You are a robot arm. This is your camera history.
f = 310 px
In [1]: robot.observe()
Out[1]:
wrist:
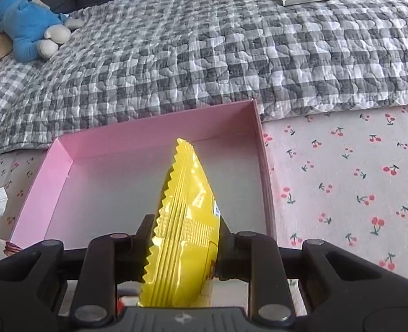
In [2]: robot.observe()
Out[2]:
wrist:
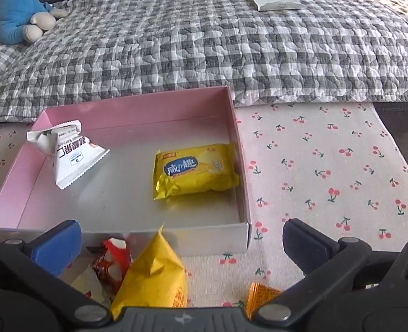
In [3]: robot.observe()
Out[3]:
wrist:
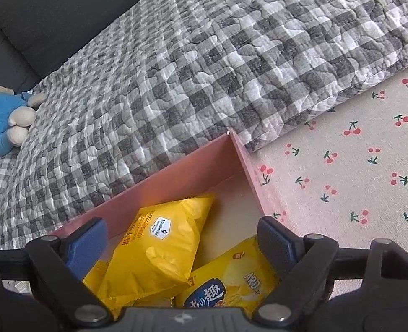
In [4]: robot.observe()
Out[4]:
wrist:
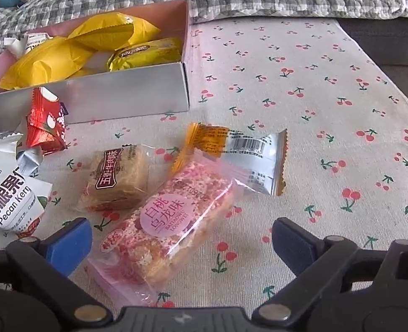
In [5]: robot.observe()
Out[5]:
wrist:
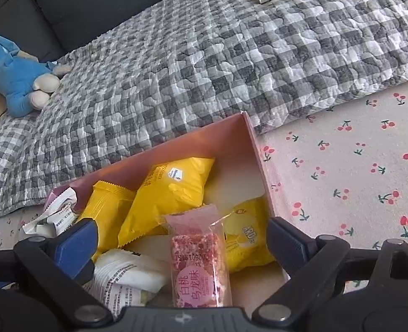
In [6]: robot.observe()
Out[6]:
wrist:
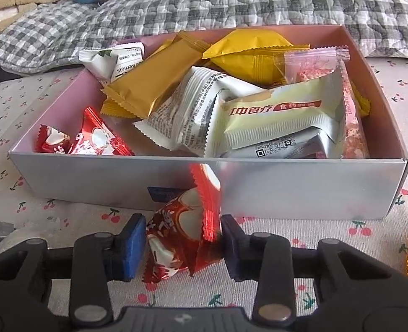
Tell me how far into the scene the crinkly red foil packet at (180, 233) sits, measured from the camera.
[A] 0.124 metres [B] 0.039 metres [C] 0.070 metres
[A] 0.124 metres
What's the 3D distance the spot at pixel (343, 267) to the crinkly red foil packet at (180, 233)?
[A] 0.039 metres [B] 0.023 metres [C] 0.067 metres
[C] 0.067 metres
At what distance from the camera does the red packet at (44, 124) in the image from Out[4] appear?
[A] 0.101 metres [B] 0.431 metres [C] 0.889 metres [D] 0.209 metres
[D] 0.209 metres
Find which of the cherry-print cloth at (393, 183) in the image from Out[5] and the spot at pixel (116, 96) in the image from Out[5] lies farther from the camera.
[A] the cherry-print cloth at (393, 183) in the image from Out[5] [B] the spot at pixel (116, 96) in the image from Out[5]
[B] the spot at pixel (116, 96) in the image from Out[5]
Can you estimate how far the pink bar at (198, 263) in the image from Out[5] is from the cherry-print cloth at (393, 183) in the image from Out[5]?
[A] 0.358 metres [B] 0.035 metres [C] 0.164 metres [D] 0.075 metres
[C] 0.164 metres
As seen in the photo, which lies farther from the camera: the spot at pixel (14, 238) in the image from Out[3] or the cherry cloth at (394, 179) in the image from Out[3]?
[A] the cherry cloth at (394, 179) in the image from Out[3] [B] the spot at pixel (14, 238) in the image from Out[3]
[B] the spot at pixel (14, 238) in the image from Out[3]
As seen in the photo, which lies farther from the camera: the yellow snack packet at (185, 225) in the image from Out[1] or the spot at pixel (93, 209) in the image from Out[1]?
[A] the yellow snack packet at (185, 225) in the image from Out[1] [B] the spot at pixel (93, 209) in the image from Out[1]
[B] the spot at pixel (93, 209) in the image from Out[1]
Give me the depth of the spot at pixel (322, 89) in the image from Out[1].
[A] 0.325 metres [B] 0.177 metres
[A] 0.325 metres
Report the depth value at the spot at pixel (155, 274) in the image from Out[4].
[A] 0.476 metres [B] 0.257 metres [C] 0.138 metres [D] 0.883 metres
[C] 0.138 metres
